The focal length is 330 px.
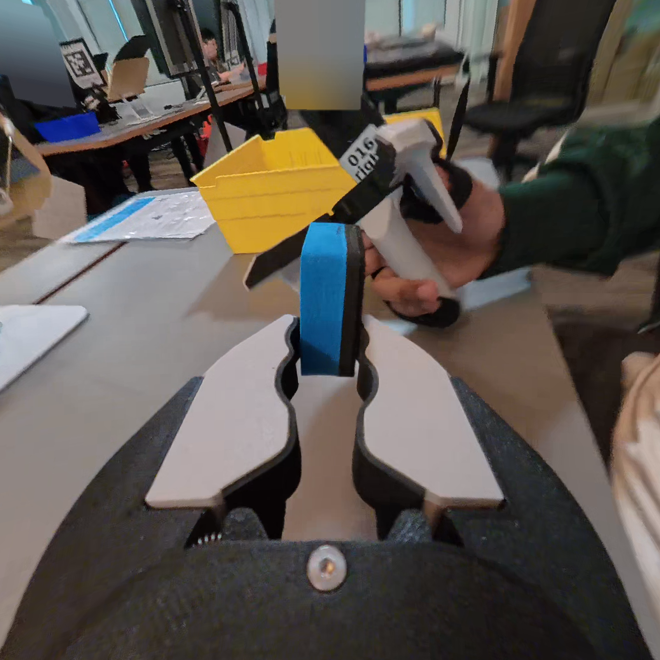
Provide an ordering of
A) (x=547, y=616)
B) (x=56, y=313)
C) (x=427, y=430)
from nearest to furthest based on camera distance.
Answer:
1. (x=547, y=616)
2. (x=427, y=430)
3. (x=56, y=313)

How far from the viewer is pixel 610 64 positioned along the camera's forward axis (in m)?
3.197

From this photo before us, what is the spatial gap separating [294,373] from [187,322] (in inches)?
11.28

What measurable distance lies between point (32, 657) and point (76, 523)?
1.9cm

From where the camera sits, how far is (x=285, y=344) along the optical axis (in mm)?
107

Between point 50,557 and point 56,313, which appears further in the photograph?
point 56,313

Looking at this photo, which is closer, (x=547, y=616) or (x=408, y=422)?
(x=547, y=616)

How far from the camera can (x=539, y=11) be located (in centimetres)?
192.0

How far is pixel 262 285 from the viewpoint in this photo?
38.7cm

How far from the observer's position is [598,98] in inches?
131.31

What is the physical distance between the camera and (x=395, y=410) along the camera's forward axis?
0.082 metres

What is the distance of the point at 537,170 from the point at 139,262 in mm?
504

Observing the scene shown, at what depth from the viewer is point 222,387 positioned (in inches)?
3.52

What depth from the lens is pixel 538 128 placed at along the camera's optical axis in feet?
6.090

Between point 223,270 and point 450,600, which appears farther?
point 223,270

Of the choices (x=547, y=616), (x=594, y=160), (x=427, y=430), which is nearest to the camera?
(x=547, y=616)

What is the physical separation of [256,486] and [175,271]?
44.7 centimetres

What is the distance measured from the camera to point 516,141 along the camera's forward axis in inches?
80.35

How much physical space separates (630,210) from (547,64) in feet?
7.743

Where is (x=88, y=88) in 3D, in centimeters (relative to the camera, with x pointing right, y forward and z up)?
(-193.0, 273.4, 191.3)

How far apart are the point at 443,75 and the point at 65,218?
2.431 metres

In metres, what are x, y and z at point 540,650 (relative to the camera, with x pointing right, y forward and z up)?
(0.027, 0.040, -0.041)

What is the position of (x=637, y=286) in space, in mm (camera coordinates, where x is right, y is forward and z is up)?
(1260, 1366, 175)
